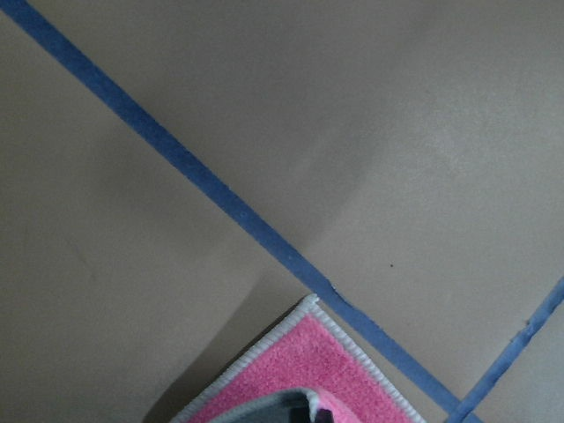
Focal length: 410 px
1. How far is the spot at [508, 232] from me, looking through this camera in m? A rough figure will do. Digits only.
0.22
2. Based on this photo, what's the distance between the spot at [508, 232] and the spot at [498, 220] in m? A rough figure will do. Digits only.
0.01
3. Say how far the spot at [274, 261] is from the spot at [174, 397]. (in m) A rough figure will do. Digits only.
0.08
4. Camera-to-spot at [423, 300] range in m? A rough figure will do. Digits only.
0.22
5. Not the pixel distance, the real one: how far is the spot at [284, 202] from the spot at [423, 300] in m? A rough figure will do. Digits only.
0.09
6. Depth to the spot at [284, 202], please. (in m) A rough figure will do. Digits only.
0.20
